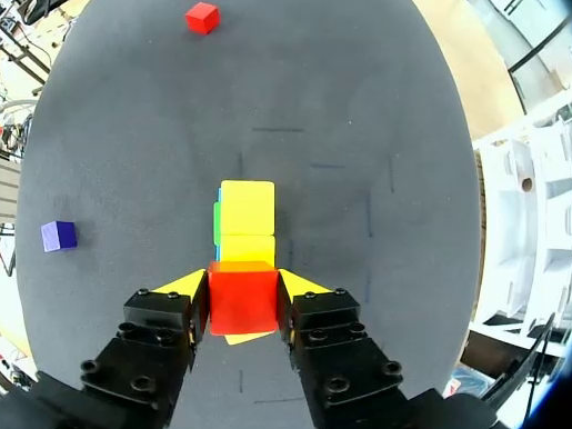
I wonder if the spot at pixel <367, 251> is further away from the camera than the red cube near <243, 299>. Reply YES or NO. YES
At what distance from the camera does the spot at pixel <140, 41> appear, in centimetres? 20.2 centimetres
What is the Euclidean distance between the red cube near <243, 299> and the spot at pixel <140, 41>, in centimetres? 32.9 centimetres
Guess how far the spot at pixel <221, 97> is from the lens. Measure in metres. 0.215 metres
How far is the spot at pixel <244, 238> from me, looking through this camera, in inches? 5.0 inches
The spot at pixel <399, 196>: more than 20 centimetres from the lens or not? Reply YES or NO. YES
